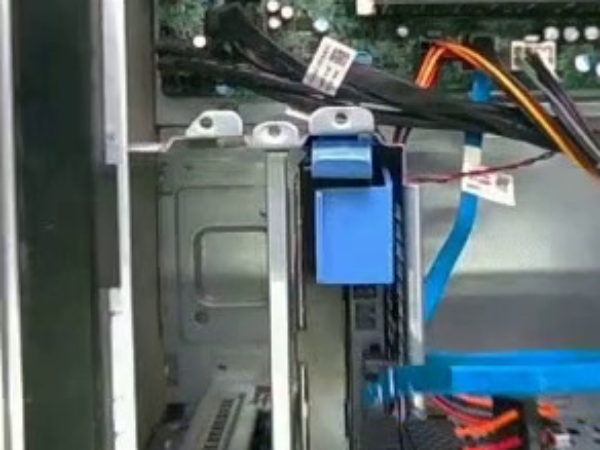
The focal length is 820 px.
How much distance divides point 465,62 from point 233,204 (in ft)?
0.408

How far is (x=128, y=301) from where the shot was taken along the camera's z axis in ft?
0.705

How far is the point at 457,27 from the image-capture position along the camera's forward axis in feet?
1.133

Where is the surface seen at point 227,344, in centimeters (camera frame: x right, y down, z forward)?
(-3.3, 5.4, 38.3)

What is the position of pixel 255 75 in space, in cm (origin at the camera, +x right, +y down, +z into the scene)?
(-1.6, -5.6, 30.3)

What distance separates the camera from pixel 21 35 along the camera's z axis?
20.1cm

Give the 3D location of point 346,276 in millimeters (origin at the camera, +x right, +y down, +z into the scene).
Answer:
(13, 13, 222)

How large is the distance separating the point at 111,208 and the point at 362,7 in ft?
0.533

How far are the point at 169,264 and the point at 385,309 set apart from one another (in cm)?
17.1

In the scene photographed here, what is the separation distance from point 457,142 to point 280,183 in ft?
0.419

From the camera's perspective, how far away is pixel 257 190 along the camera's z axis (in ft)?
1.227

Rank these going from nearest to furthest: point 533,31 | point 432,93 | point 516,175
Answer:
point 432,93 < point 533,31 < point 516,175

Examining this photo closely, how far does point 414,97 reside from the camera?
11.46 inches

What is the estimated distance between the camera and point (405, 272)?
0.233 meters

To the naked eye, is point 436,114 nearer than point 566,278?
Yes

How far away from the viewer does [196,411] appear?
35.3cm

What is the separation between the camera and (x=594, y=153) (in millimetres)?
299

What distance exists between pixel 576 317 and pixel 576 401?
40 mm

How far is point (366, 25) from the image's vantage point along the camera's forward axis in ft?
1.147

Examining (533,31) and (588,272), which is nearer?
(533,31)

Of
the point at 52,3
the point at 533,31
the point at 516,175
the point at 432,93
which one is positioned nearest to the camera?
the point at 52,3

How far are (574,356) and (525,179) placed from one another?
15.3 cm

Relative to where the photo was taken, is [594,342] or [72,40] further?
[594,342]
